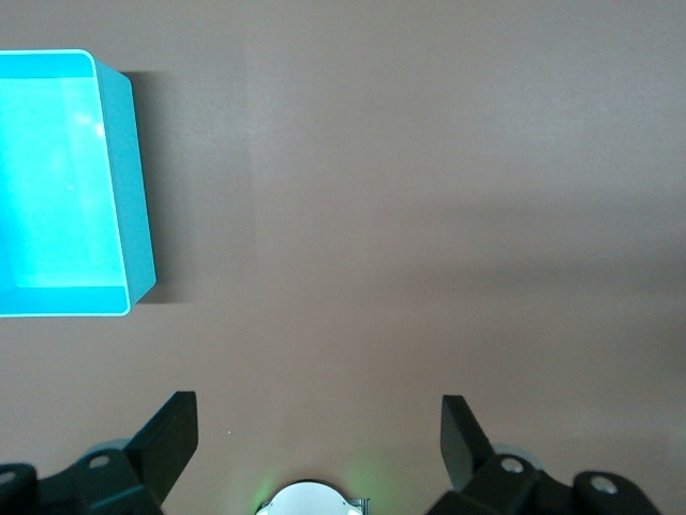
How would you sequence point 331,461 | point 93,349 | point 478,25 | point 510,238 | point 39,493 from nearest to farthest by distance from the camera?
1. point 39,493
2. point 478,25
3. point 510,238
4. point 93,349
5. point 331,461

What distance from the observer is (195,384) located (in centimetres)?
67.7

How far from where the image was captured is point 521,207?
60.6cm

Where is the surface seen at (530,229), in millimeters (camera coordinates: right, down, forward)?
(272, -49, 613)

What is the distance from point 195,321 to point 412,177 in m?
0.398

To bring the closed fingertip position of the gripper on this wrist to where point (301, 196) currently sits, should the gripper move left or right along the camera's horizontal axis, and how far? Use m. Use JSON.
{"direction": "left", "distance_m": 0.054}

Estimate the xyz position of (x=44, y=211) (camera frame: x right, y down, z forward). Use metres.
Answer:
(-0.448, -0.075, 0.611)

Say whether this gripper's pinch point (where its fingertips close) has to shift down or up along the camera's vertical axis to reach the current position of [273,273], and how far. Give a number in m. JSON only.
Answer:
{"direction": "up", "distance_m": 0.046}

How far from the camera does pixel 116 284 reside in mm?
638

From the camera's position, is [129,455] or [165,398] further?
[165,398]

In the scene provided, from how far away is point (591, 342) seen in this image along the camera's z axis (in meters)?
0.658

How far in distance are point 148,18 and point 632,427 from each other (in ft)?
3.181

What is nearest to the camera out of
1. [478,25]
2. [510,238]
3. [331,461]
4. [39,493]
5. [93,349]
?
[39,493]

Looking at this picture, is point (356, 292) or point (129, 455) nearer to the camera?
point (129, 455)

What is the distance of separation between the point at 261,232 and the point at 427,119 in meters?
0.287

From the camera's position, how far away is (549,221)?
24.04 inches

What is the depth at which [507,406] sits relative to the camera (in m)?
0.686

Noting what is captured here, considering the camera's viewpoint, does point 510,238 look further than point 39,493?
Yes

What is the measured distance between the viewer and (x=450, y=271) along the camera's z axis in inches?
24.78

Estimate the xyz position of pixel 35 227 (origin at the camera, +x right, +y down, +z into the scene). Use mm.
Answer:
(-465, -51, 617)

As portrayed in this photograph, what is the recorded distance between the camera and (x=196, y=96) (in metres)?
0.569

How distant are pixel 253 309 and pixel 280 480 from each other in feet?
1.043

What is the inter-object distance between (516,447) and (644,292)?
32.7 centimetres

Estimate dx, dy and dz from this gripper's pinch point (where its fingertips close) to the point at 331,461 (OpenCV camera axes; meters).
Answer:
(-0.015, 0.281, 0.548)

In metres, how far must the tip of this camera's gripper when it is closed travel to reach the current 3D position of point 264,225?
0.476

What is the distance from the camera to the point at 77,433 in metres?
0.700

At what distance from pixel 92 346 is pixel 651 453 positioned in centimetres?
95.1
